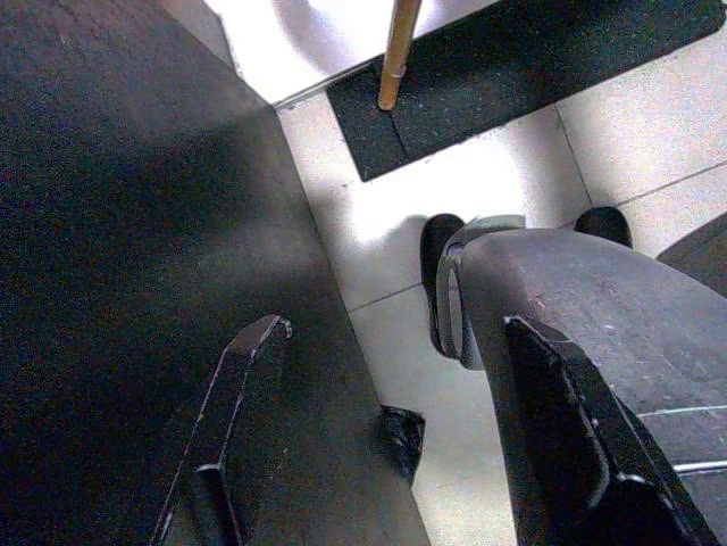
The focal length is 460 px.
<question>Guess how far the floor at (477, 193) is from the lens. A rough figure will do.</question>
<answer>25 inches.</answer>
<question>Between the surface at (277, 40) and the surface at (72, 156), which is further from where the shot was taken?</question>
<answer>The surface at (277, 40).</answer>
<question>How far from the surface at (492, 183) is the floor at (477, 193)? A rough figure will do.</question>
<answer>1 inch.</answer>
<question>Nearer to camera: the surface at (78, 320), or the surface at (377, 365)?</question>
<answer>The surface at (78, 320).</answer>
